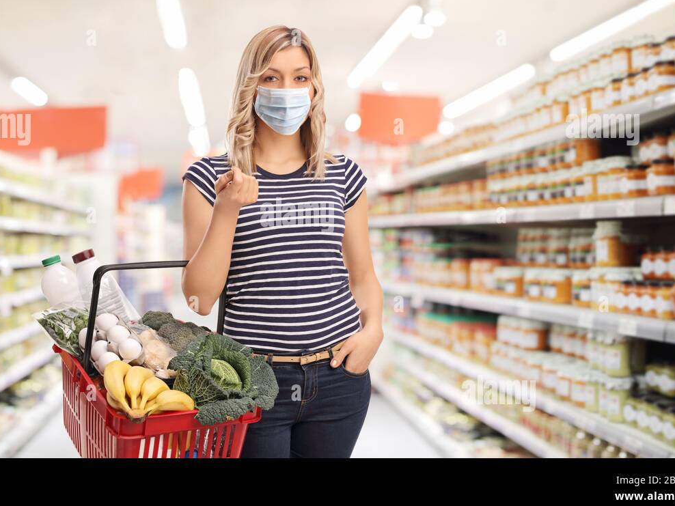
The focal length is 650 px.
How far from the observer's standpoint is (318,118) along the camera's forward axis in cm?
139

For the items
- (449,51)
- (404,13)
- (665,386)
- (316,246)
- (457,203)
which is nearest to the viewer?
(316,246)

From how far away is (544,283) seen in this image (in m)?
3.07

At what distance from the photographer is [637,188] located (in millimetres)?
2463

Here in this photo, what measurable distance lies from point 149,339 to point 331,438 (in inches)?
17.8

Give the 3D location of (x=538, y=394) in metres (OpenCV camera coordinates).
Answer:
(0.93, 0.66, 3.07)

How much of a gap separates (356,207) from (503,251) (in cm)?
316

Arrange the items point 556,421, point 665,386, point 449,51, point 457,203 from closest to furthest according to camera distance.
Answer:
point 665,386 < point 556,421 < point 457,203 < point 449,51

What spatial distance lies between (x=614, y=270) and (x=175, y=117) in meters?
11.0

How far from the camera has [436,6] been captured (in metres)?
5.89

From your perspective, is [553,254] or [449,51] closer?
[553,254]

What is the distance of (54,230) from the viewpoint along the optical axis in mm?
5837

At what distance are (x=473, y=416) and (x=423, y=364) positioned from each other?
535 millimetres

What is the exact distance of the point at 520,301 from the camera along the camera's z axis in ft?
10.6

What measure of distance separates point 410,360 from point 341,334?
149 inches

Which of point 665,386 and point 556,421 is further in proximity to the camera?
point 556,421

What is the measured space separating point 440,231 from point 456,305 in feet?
1.74

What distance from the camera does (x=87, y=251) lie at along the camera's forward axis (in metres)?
1.17

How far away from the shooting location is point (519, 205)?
3.23 meters

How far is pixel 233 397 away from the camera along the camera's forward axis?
98cm

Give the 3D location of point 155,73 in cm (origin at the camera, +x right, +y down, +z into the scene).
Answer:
(-264, -261, 921)

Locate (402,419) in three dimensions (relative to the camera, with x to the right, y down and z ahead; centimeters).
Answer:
(49, 128, 499)
